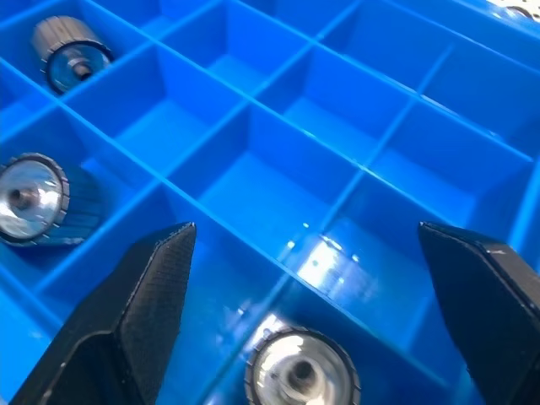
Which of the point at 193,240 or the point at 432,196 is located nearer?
the point at 193,240

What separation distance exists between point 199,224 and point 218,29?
0.121m

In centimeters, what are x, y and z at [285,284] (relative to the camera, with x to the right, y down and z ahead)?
(0.5, 2.6, 10.7)

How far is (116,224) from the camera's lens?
110 millimetres

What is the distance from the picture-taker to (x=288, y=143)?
14.4cm

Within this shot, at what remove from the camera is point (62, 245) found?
0.423ft

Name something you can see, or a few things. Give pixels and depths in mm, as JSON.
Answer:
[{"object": "roller", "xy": [301, 369], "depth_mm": 98}]

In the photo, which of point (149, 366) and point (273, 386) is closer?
point (149, 366)

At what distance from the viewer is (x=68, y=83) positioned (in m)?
0.158

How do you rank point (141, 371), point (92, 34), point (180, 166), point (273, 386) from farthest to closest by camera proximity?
1. point (92, 34)
2. point (180, 166)
3. point (273, 386)
4. point (141, 371)

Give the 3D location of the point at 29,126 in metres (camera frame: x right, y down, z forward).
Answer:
(-0.095, -0.032, 0.128)

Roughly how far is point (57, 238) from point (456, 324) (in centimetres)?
13.3

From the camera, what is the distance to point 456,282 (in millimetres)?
80

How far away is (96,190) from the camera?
0.140 metres

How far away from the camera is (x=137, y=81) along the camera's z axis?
0.522 ft

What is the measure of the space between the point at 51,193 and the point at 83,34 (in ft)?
0.282

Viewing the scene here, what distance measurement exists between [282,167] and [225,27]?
3.71 inches

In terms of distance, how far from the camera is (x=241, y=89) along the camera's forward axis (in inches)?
7.47
